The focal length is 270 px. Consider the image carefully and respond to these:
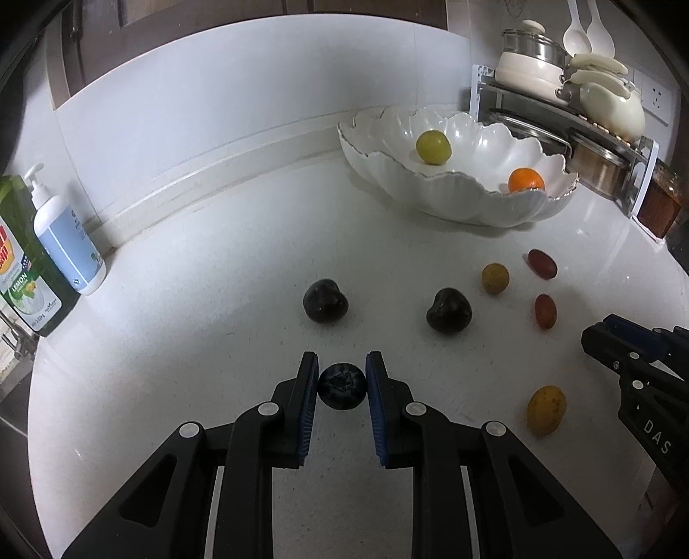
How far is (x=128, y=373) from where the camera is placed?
0.152m

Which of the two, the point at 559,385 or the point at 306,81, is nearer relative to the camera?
the point at 559,385

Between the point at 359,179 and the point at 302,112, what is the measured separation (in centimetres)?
15.8

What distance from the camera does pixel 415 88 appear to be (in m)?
0.386

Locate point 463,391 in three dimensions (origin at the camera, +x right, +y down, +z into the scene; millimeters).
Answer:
(69, 57, 132)

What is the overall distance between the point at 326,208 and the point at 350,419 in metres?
0.208

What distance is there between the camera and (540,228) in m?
0.225

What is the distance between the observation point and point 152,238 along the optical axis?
27.7 centimetres

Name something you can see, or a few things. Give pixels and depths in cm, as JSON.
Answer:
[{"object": "blueberry", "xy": [342, 387], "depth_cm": 11.0}]

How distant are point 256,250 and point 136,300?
137 millimetres

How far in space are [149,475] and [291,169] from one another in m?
0.386

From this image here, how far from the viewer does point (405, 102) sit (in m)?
0.401

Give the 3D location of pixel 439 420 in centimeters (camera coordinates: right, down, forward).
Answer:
(2.8, 3.7, 6.7)

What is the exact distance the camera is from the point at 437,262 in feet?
0.659

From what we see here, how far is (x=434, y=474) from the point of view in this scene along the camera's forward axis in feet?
0.155

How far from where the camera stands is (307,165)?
35.6cm

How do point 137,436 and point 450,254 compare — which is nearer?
point 137,436

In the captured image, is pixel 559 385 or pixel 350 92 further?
pixel 350 92
